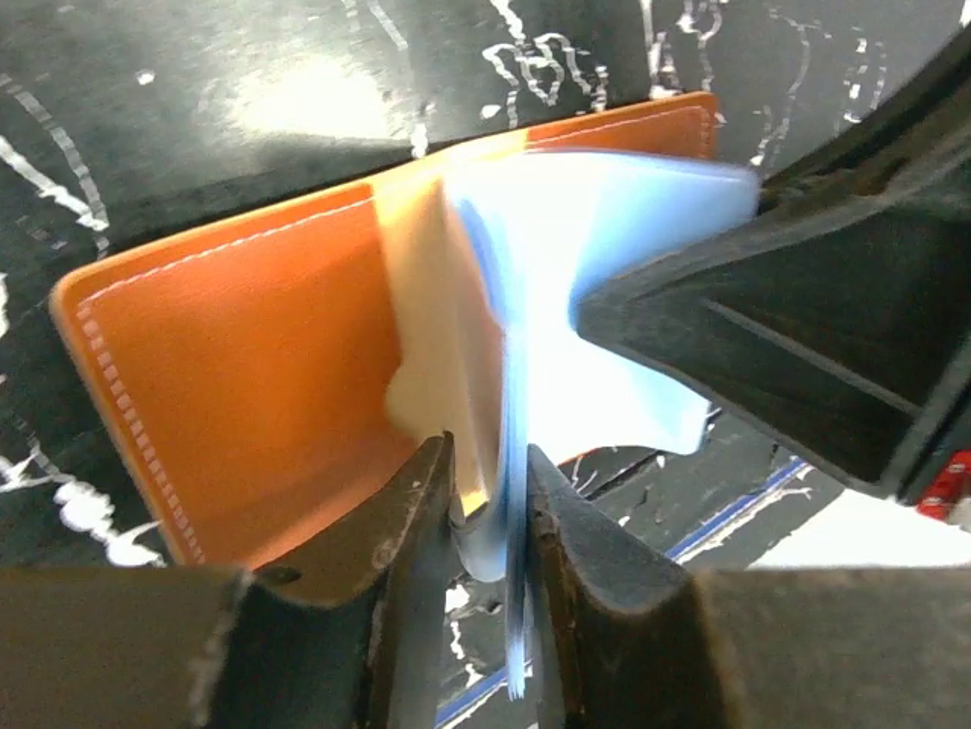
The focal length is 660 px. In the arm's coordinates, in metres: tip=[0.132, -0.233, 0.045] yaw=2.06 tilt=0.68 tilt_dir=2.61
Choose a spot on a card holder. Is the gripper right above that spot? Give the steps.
Card holder: pixel (260, 333)
Where the gripper would land: (438, 408)
Error right in the picture ≈ -0.037 m
Error up in the picture ≈ 0.030 m
Picture right, in the arm's axes = (cos(yaw), sin(yaw)) = (cos(2.06), sin(2.06)) = (-0.470, 0.883)
Picture up, in the arm's axes = (-sin(yaw), cos(yaw)) = (-0.883, -0.470)
Move = error right * picture right + error up * picture up = -0.037 * (-0.470, 0.883) + 0.030 * (-0.883, -0.470) = (-0.009, -0.047) m
New position = tip + move = (0.132, -0.233) + (-0.009, -0.047) = (0.123, -0.280) m
Length of the move = sqrt((-0.009)^2 + (-0.047)^2) = 0.048 m
Lined up (within 0.02 m)? 0.048 >= 0.02, so no
